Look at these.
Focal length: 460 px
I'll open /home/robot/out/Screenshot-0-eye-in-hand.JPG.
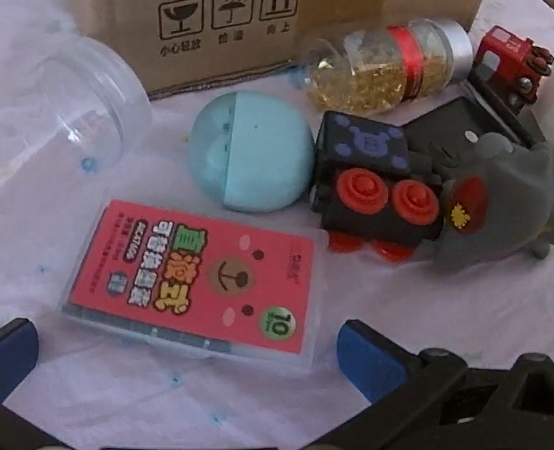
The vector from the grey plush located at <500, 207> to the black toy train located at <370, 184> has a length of 4.8 cm.
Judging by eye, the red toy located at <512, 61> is 24.3 cm from the camera.
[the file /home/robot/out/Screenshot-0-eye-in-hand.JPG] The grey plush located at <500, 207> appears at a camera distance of 14.8 cm.
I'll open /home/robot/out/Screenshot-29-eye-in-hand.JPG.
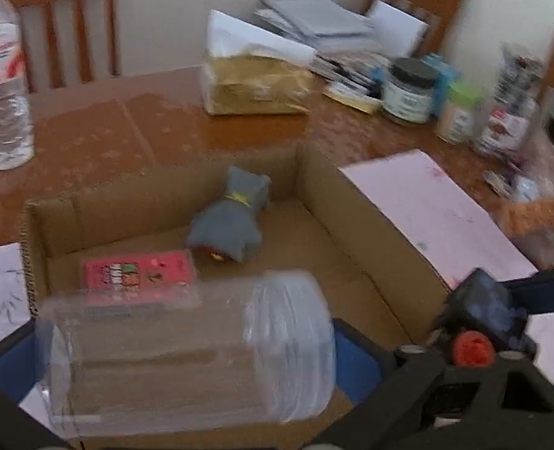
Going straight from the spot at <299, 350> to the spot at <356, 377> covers 1.8 cm.
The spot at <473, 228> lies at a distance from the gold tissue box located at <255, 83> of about 30.3 cm.
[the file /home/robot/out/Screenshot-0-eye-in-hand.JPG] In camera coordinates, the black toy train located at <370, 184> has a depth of 16.0 cm.
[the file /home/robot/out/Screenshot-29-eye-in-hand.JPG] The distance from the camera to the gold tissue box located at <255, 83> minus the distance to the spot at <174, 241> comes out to 16.5 cm.
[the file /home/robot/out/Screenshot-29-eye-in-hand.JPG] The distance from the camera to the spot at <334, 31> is 117.4 cm.
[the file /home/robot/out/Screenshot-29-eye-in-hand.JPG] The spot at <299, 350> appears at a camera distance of 12.4 cm.
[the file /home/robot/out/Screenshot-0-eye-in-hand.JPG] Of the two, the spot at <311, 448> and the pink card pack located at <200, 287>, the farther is the pink card pack located at <200, 287>.
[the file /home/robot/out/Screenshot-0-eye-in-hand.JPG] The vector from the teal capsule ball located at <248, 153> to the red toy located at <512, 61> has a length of 18.9 cm.
